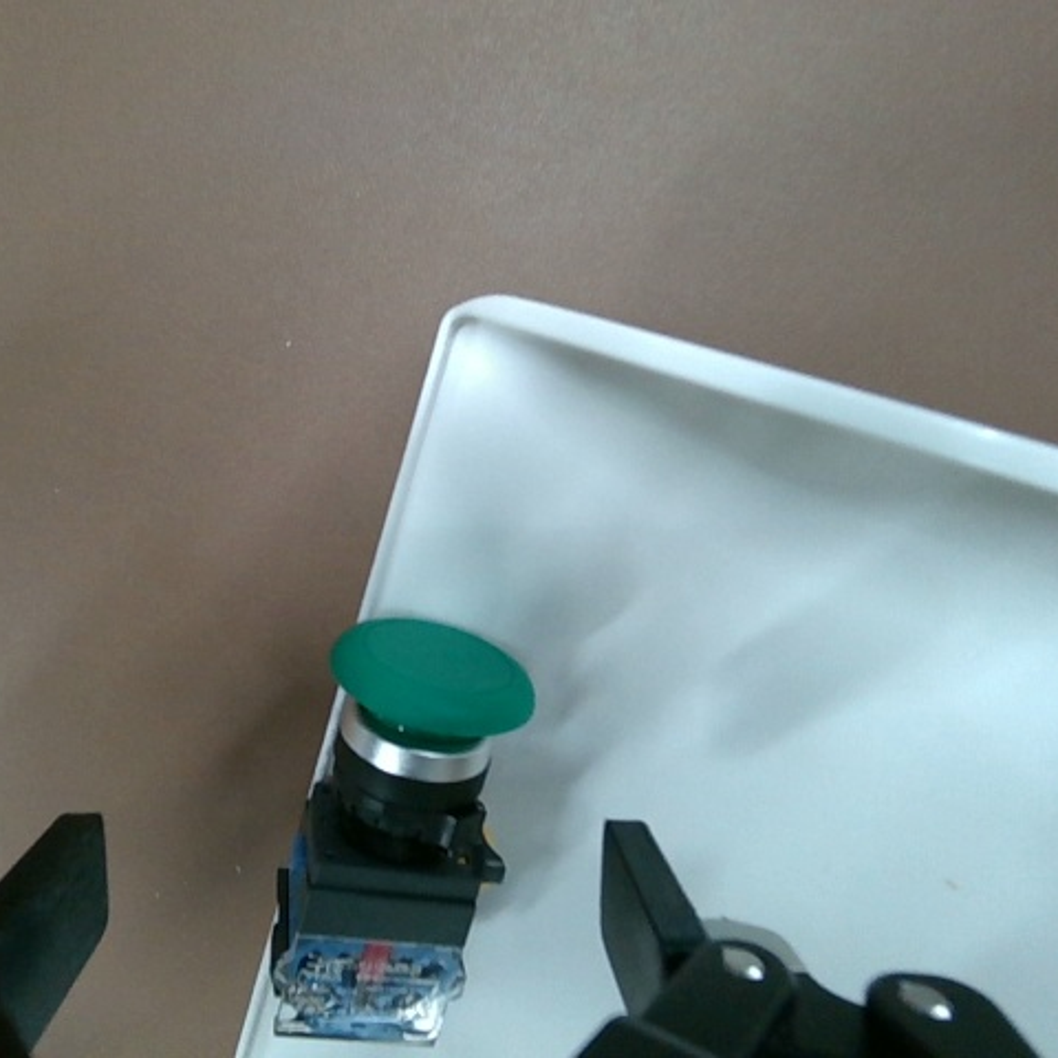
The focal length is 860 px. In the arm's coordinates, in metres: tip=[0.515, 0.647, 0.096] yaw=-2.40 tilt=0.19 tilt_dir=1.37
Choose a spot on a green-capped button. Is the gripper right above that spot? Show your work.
Green-capped button: at (428, 677)
Spot straight below the gripper: (384, 780)
Gap right in the image ≈ 0.008 m
Gap up in the image ≈ 0.019 m
Image right, in the arm's axes = (cos(yaw), sin(yaw)) = (cos(-2.40), sin(-2.40)) = (-0.737, -0.675)
Image up, in the arm's axes = (-sin(yaw), cos(yaw)) = (0.675, -0.737)
Move = gap right * image right + gap up * image up = 0.008 * (-0.737, -0.675) + 0.019 * (0.675, -0.737) = (0.007, -0.019) m
New position = tip + move = (0.515, 0.647) + (0.007, -0.019) = (0.522, 0.628) m
Distance to move = sqrt(0.007^2 + (-0.019)^2) = 0.02025 m
Lined up (within 0.02 m)? 0.02025 >= 0.02, so no
